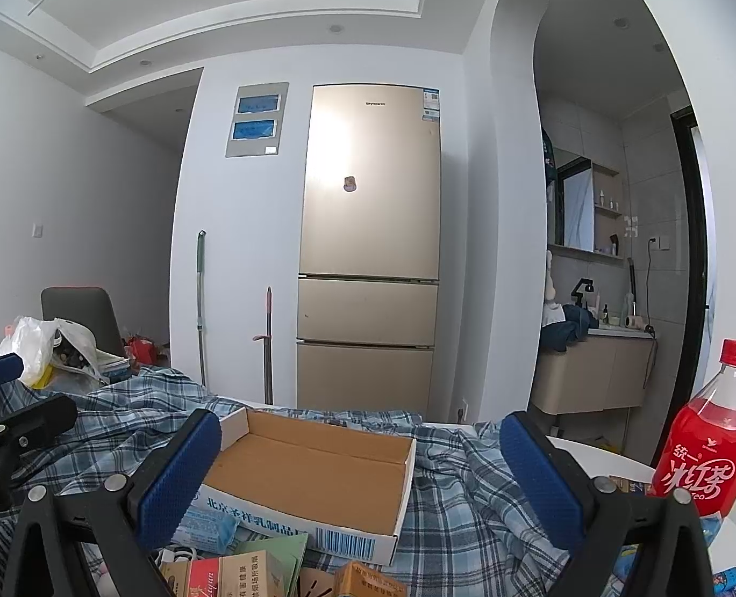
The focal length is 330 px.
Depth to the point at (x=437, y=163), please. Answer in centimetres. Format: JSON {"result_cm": 118.6}
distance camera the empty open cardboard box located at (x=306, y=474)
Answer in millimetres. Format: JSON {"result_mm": 342}
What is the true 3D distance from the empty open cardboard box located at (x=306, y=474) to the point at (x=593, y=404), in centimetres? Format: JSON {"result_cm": 156.7}
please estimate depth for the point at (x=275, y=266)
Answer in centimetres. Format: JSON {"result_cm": 172.4}
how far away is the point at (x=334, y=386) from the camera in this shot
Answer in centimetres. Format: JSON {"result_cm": 124.2}
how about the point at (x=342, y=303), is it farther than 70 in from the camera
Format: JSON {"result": false}
